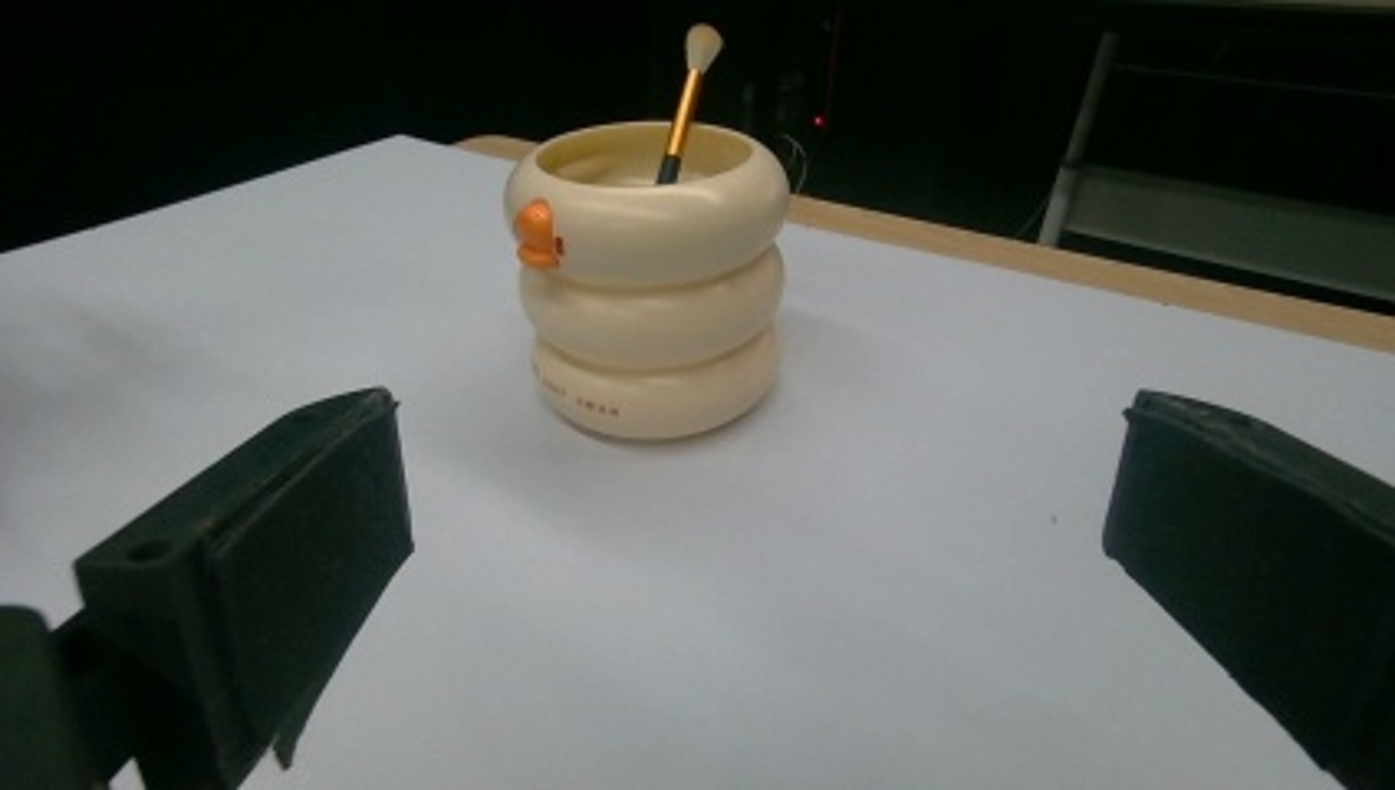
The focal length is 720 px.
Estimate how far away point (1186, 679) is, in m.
0.19
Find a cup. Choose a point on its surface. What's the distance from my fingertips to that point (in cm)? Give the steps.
Where the fingertips would meet: at (752, 436), depth ≈ 11.2 cm
Cup: at (653, 271), depth ≈ 22.8 cm
Ahead = object depth - fingertip depth = 22.8 - 11.2 = 11.6 cm
Right of the fingertips ≈ -2.2 cm
Down from the fingertips ≈ -4.5 cm
Straight-line distance = sqrt(ahead^2 + right^2 + down^2) = sqrt(11.6^2 + (-2.2)^2 + (-4.5)^2) = 12.6 cm
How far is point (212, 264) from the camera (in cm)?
41.8
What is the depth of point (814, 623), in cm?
20.7
